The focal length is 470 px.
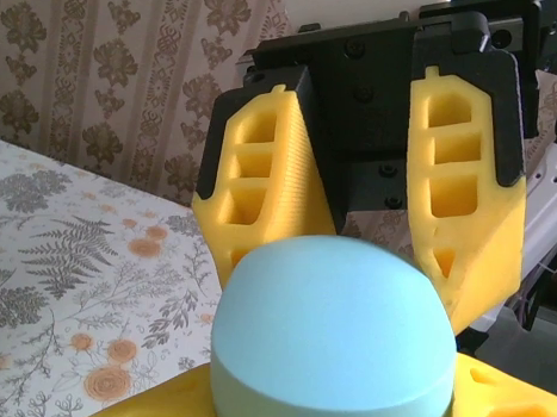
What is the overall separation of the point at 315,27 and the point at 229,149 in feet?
0.181

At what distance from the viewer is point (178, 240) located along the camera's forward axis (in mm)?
664

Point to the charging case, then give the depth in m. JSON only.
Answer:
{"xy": [335, 347], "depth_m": 0.065}

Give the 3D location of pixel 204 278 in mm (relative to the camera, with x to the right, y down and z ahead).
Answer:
(-94, 91, 612)

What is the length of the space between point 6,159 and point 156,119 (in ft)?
0.714

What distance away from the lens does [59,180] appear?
0.701 meters

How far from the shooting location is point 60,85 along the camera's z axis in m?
0.761

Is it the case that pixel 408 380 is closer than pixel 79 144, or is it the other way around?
pixel 408 380

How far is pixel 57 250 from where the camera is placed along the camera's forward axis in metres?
0.573

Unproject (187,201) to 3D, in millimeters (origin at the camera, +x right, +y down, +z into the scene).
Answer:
(-154, -11, 817)

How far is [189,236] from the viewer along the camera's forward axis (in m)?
0.680

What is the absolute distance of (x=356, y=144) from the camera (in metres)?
0.162

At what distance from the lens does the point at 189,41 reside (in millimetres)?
699

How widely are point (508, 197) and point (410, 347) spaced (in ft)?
0.151

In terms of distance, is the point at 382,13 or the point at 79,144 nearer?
the point at 382,13

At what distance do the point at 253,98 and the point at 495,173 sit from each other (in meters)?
0.071

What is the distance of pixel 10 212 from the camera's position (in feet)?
1.985
